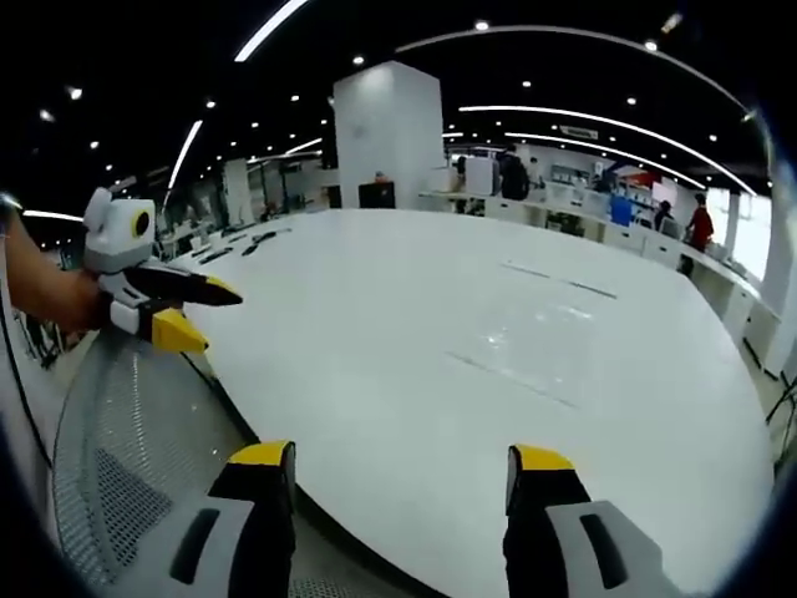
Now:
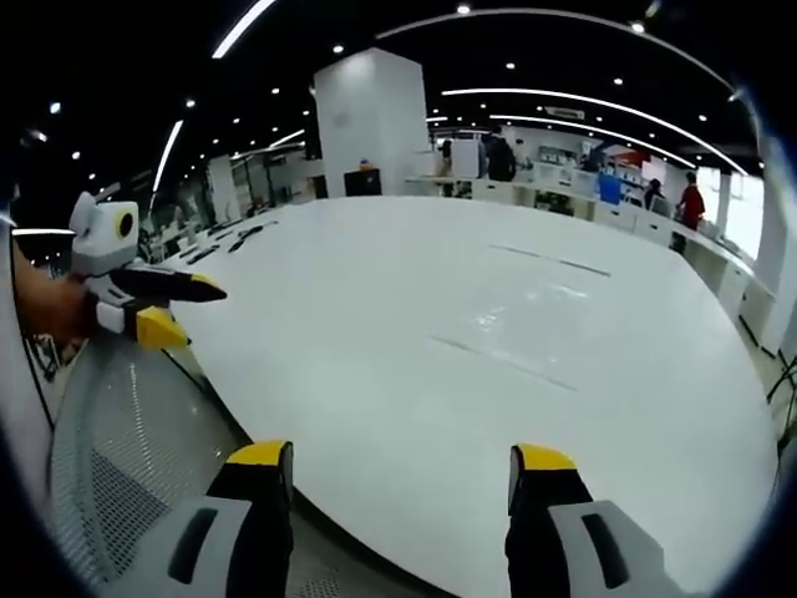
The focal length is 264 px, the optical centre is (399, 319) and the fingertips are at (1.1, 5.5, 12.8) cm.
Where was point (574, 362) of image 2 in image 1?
[578, 382]
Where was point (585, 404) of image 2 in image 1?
[588, 420]
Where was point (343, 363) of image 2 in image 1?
[355, 372]
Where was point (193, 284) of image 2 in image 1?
[208, 287]
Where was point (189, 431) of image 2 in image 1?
[197, 428]
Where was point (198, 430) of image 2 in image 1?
[205, 427]
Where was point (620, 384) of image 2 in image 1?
[622, 403]
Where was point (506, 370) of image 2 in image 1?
[512, 387]
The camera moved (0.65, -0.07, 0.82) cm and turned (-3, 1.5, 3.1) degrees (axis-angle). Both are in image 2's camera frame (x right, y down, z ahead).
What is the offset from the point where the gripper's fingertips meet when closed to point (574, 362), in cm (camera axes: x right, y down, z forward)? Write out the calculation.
Same point in image 1: (578, 382)
Lens distortion: too large to triangulate
Depth ≈ 24.7 cm
Right of the camera ≈ 19.7 cm
Down from the camera ≈ 4.9 cm
From the fingertips = (right, down, depth) - fingertips = (19.7, 4.9, 24.7) - (1.1, 5.5, 12.8) = (18.6, -0.6, 11.9) cm
Between the fingers? no
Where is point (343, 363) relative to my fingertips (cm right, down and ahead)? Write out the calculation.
Same point in image 1: (355, 372)
Lens distortion: small
With the camera's turn undone = (355, 372) rotated by (3, -1.5, -3.1) degrees = (351, 360)
Parallax in x = 351 - 343 = 8 px, too small to triangulate
Depth ≈ 28.6 cm
Right of the camera ≈ -6.2 cm
Down from the camera ≈ 4.9 cm
From the fingertips = (right, down, depth) - fingertips = (-6.2, 4.9, 28.6) - (1.1, 5.5, 12.8) = (-7.3, -0.6, 15.8) cm
Between the fingers? no
